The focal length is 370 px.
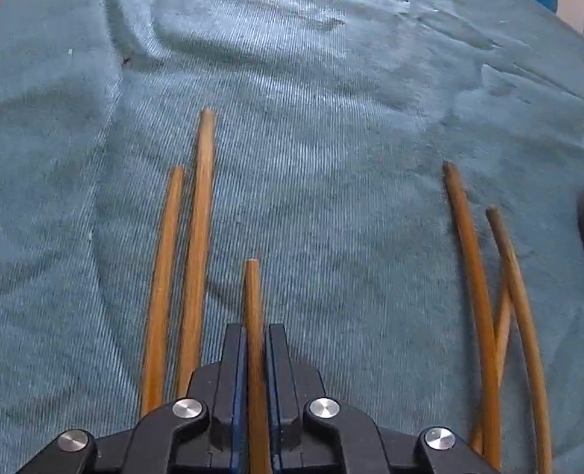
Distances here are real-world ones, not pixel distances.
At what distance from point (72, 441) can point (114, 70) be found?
0.546 ft

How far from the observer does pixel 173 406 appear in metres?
0.076

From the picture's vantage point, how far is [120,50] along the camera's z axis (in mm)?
162

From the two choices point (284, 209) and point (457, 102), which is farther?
point (457, 102)

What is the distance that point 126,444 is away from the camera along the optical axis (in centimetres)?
6.6

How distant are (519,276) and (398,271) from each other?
0.225 ft

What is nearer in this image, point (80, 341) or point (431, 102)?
point (80, 341)

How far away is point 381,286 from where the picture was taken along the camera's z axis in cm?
14.8

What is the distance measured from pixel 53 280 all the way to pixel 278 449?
0.103 m

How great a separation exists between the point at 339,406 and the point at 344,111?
141 mm

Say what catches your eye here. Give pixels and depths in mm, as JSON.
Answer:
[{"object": "blue cloth", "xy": [18, 199], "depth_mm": 124}]

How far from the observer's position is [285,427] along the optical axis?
0.242ft

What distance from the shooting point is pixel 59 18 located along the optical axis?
0.164 metres

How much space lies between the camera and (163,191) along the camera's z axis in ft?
0.460

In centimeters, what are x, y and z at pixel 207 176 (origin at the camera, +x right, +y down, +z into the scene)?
(-3.4, -2.4, 14.4)

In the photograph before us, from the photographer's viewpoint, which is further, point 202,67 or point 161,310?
point 202,67

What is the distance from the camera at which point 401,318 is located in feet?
0.475

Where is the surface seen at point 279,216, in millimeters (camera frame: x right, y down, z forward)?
(-5, -8, 148)
